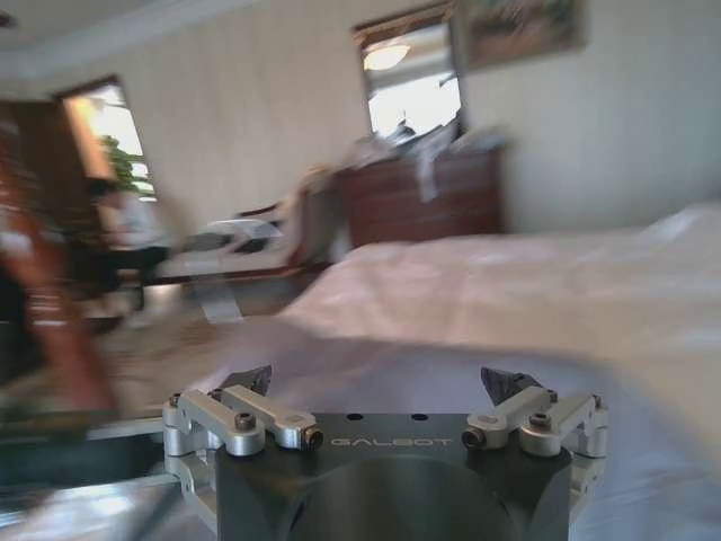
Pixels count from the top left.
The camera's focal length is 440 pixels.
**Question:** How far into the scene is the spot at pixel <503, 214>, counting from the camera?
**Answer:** approximately 300.1 cm

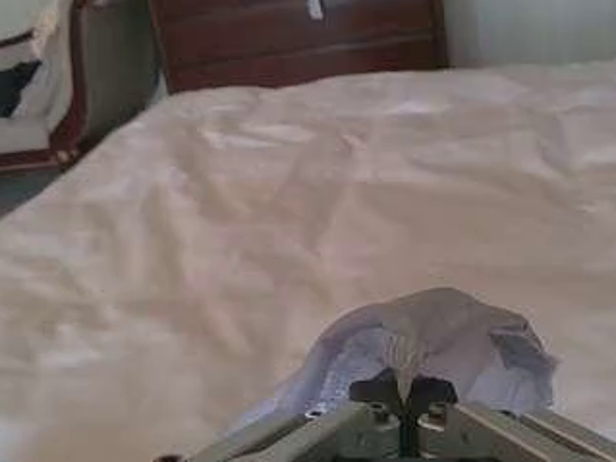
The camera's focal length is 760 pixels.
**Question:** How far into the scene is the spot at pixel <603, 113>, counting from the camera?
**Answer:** approximately 107.5 cm

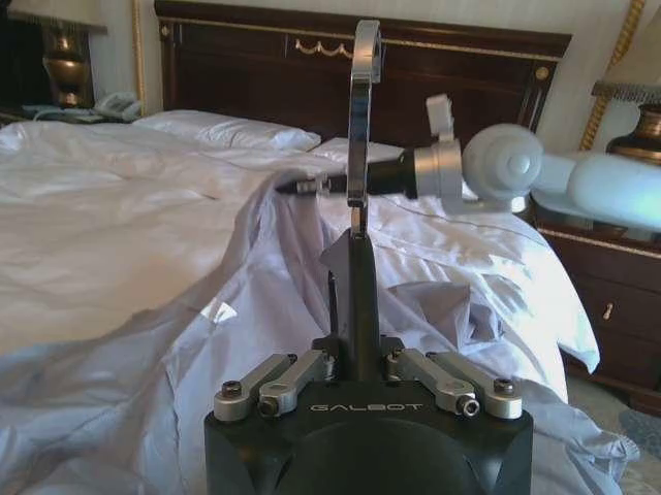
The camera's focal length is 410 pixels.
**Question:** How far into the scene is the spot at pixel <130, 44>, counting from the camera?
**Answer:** approximately 228.3 cm

